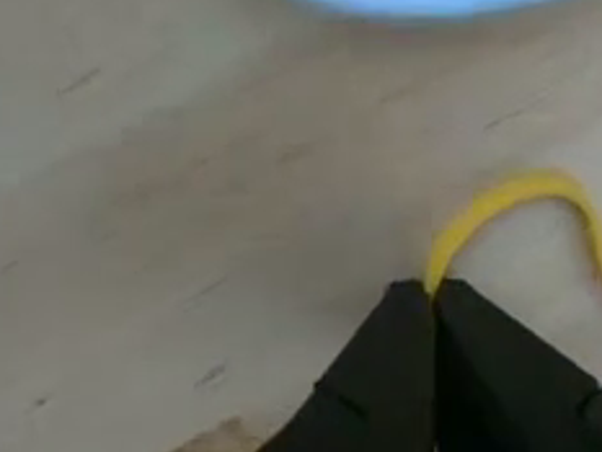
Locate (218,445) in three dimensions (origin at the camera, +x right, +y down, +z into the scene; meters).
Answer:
(-0.011, 0.030, 0.118)

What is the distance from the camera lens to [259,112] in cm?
9.2

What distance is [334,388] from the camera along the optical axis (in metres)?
0.075

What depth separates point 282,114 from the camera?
0.093 m

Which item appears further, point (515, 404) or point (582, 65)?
point (582, 65)

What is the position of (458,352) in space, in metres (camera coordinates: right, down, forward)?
(0.016, 0.013, 0.084)

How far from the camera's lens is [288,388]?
0.115 m

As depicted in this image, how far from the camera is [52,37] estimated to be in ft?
0.272

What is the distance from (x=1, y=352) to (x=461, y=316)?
0.054 metres

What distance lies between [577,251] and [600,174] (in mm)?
12

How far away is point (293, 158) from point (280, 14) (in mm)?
17

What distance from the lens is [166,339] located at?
4.20 inches

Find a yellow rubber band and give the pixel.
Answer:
(538, 184)

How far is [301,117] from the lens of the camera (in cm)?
9.3

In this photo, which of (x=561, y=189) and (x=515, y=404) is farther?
(x=561, y=189)

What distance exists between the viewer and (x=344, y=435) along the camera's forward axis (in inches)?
2.62
